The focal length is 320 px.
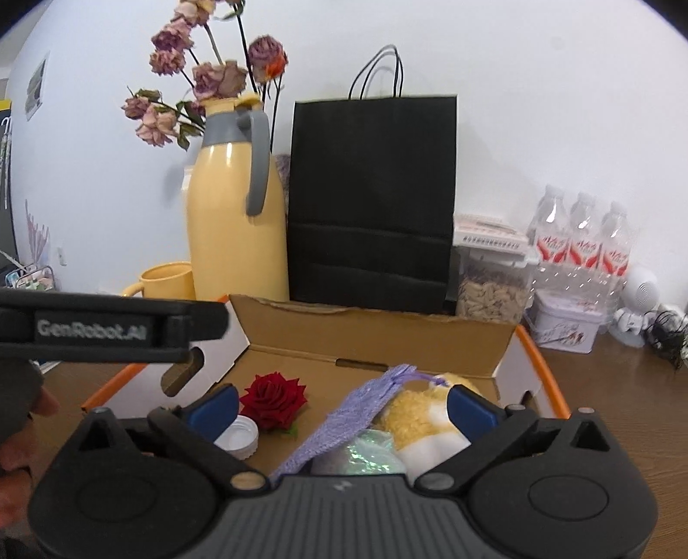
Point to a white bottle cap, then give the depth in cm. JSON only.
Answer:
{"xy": [239, 436], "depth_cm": 22.3}

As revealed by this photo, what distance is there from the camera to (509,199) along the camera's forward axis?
479 millimetres

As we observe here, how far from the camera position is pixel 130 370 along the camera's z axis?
0.682 ft

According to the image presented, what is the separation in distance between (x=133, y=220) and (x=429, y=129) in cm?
85.8

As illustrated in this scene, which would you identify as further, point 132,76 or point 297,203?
point 132,76

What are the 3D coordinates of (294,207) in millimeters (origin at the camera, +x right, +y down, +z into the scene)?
(-78, -116, 502)

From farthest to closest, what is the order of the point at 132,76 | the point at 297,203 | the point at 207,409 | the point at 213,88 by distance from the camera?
the point at 132,76
the point at 297,203
the point at 213,88
the point at 207,409

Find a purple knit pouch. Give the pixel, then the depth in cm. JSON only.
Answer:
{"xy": [361, 414], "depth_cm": 18.6}

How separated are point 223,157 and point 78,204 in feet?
3.483

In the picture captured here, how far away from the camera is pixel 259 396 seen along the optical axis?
0.254 metres

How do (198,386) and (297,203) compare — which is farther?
(297,203)

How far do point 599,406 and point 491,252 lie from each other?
0.775 feet

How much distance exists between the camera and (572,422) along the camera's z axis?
0.221 feet

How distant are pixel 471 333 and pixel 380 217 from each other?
219 millimetres

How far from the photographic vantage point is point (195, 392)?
10.77 inches

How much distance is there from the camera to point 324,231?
492 millimetres

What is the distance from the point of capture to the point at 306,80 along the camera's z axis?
530 millimetres

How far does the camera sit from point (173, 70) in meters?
0.429

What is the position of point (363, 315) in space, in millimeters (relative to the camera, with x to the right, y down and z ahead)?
(20, 37, 332)
